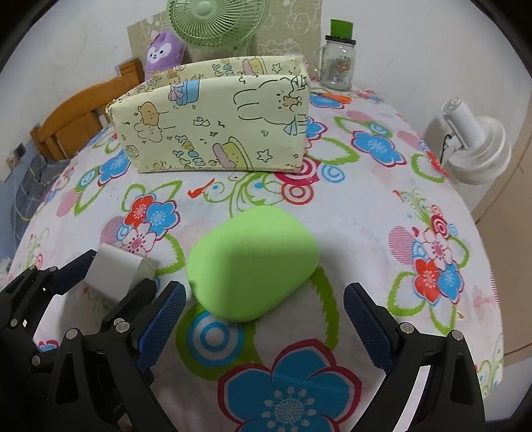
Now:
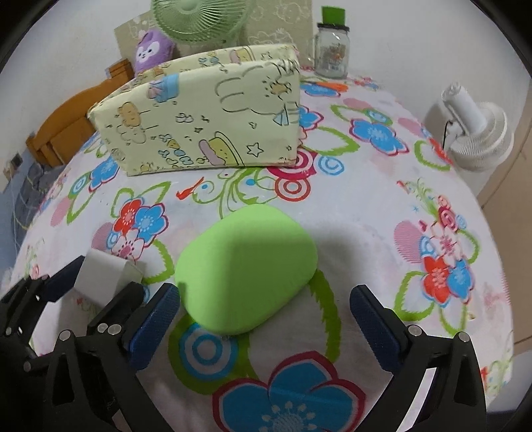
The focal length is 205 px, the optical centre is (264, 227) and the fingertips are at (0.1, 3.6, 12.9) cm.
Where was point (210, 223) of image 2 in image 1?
[221, 221]
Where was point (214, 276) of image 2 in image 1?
[223, 269]
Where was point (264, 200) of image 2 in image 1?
[271, 203]
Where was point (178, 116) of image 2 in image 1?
[196, 119]
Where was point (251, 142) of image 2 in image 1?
[262, 148]
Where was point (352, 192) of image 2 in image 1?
[352, 199]
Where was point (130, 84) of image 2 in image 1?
[146, 84]
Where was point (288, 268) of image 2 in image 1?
[292, 263]
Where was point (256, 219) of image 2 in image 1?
[263, 219]
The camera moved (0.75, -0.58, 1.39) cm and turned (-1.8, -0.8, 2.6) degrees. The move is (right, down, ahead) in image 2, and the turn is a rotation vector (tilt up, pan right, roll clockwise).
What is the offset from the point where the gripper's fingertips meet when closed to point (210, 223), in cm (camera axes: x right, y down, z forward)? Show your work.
Match in image 1: (221, 221)
Lens distortion: small
Without the rotation = (221, 221) rotated by (1.8, 0.8, -2.6) degrees = (224, 216)
Parallax in x = 224 - 210 = 14 px
Pixels from centre = 224 - 264 = -40 px
Depth = (focal length * move right - pixels from centre * move ahead) / parallax = (205 * 0.75 - (-40) * 1.39) / 14 = (153.75 - (-55.6)) / 14 = 209.35 / 14 = 15.0 cm
Right of the camera = (x - centre x) * depth / focal length = (210 - 264) * 15.0 / 205 = -4.0 cm
Down from the camera = (y - centre y) * depth / focal length = (223 - 227) * 15.0 / 205 = -0.3 cm
Offset = (right, down, depth) - fingertips = (-4.0, -0.3, 15.0) - (0.1, 3.6, 12.9) = (-4.1, -3.9, 2.1) cm
Is that point where the fingertips would close? no
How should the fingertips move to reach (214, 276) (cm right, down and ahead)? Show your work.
Match in image 1: (223, 269)
Lens distortion: too large to triangulate
Depth by eye ≈ 12.2 cm
Right of the camera ≈ -3.1 cm
Down from the camera ≈ 3.1 cm
Offset = (right, down, depth) - fingertips = (-3.1, 3.1, 12.2) - (0.1, 3.6, 12.9) = (-3.2, -0.5, -0.7) cm
Is that point where the fingertips would close? maybe
